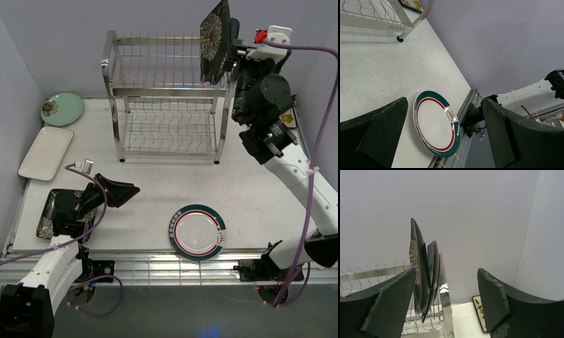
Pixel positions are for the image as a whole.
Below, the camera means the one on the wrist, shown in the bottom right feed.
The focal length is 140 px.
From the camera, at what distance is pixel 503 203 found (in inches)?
20.94

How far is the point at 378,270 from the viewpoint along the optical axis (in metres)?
0.464

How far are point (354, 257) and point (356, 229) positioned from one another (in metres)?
0.116

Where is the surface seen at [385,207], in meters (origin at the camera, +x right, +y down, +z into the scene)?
(-0.228, -0.166, 0.470)

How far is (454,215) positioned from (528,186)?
30.3cm

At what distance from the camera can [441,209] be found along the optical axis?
1.658 ft

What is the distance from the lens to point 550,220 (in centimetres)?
47.8

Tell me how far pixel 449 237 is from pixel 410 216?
168mm

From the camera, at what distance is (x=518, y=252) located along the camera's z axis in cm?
66.3

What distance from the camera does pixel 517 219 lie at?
1.881 ft

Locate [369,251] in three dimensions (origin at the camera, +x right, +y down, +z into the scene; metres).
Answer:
(-0.321, -0.018, 0.529)

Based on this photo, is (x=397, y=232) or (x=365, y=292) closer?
(x=365, y=292)

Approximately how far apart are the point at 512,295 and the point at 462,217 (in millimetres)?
490

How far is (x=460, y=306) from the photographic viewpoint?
0.750 meters

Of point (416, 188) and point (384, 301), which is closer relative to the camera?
point (384, 301)

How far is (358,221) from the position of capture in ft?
1.553

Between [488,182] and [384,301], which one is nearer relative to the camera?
[384,301]
